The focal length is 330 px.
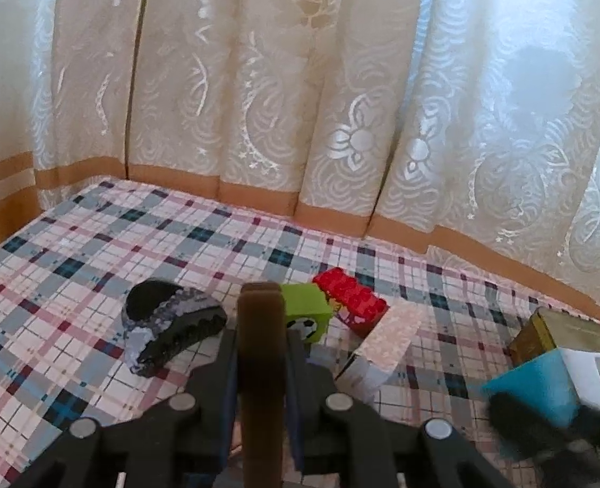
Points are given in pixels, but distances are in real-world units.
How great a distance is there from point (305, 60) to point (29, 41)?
1.169ft

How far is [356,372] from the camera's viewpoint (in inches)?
7.01

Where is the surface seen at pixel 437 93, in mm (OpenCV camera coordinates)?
(136, -145, 271)

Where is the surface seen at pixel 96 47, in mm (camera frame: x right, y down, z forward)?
(-230, -238, 275)

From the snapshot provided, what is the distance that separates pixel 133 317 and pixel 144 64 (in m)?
0.29

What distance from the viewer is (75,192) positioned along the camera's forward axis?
0.37 metres

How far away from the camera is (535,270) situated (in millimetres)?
367

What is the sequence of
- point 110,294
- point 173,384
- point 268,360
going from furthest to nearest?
point 110,294 > point 173,384 > point 268,360

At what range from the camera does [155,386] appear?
0.17 meters

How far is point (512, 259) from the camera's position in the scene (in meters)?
0.37

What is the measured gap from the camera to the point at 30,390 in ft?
0.42

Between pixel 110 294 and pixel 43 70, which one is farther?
pixel 43 70

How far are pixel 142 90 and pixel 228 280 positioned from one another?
25.1cm

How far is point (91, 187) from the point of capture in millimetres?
352

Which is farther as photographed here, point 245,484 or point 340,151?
point 340,151

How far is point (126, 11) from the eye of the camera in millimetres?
262

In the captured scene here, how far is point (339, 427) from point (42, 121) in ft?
1.53

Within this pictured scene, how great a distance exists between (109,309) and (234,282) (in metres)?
0.10

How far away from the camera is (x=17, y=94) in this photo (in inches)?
11.73

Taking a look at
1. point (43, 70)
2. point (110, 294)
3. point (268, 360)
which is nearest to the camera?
point (268, 360)

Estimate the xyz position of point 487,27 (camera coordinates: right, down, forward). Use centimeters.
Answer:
(21.5, -23.8, 25.4)

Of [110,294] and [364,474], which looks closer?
[364,474]

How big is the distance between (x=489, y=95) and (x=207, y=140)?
1.105ft
